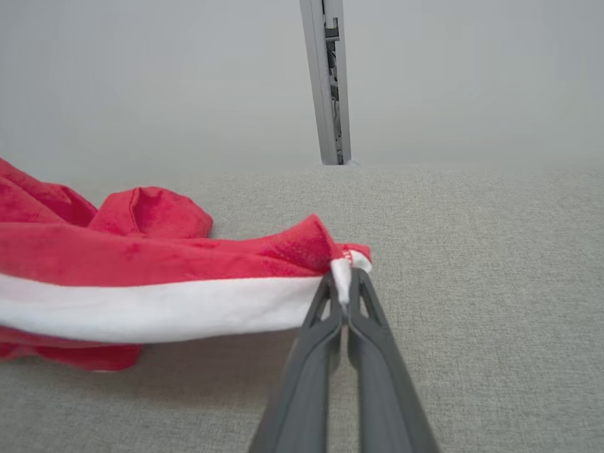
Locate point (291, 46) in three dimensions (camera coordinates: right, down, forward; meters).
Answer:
(-0.018, -0.325, 0.569)

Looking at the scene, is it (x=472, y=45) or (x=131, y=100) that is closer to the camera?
(x=472, y=45)

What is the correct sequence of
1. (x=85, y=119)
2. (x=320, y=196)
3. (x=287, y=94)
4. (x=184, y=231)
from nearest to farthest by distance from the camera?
(x=184, y=231), (x=320, y=196), (x=287, y=94), (x=85, y=119)

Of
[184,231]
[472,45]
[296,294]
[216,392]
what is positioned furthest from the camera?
[472,45]

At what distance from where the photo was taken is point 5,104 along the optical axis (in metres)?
0.764

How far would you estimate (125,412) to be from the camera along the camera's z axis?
0.171 meters

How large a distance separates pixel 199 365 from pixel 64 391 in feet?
0.253

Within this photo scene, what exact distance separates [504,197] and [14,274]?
35.1cm

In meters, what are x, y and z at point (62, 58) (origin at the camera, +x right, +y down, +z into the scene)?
(-0.480, -0.338, 0.667)

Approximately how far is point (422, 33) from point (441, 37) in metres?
0.034

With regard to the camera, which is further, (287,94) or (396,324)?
(287,94)

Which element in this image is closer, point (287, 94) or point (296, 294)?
point (296, 294)

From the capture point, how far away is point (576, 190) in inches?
11.19

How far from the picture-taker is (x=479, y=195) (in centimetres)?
29.6

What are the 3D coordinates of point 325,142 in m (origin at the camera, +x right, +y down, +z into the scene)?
(0.051, -0.179, 0.668)

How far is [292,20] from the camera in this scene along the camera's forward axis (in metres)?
0.544

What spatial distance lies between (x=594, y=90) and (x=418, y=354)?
62.6cm

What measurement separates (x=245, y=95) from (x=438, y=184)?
462 mm

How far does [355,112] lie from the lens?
620mm

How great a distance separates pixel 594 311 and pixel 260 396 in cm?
20.4

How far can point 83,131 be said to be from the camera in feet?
2.525

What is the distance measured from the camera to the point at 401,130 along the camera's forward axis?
61.7 cm

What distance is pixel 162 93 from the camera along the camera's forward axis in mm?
674
